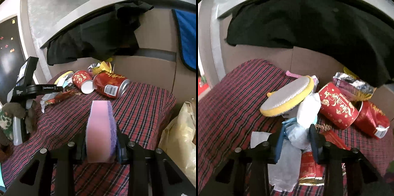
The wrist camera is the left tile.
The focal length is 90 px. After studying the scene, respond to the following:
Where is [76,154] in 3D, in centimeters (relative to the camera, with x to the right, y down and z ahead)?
(-1.9, 4.7, 6.7)

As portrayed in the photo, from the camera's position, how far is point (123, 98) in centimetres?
24.9

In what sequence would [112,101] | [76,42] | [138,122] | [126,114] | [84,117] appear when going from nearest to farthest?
[138,122]
[126,114]
[84,117]
[112,101]
[76,42]

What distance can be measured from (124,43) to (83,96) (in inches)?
8.09

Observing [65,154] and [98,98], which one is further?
[98,98]

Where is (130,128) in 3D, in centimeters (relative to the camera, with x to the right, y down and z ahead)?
(6.3, 5.9, 16.7)

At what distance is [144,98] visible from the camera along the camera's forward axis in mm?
229

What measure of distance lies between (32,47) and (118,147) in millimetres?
945

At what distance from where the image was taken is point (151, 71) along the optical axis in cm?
24.5

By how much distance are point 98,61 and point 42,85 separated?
0.702ft

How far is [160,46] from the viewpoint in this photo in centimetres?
18.5

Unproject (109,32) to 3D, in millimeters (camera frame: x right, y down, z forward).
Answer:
(33, -188, 221)

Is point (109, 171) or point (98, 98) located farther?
point (98, 98)

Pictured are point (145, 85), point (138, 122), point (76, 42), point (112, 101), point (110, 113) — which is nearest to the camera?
point (110, 113)

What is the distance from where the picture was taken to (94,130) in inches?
3.33

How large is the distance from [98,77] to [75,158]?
0.24 meters

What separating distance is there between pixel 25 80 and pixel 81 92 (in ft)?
0.64

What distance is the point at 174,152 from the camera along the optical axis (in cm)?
10.8

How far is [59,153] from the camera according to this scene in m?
0.06

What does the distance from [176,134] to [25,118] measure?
1.090 feet

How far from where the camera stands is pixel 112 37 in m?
0.22

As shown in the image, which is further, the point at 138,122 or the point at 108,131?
the point at 138,122

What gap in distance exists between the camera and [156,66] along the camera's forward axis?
0.23 m
